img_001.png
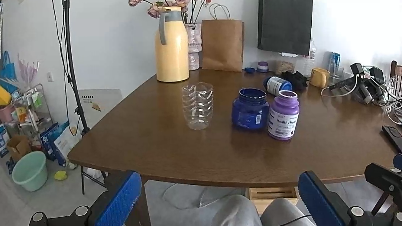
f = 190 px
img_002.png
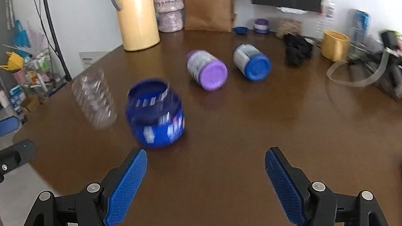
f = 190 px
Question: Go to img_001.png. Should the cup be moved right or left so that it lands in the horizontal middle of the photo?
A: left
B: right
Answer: A

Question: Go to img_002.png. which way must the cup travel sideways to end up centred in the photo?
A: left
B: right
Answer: B

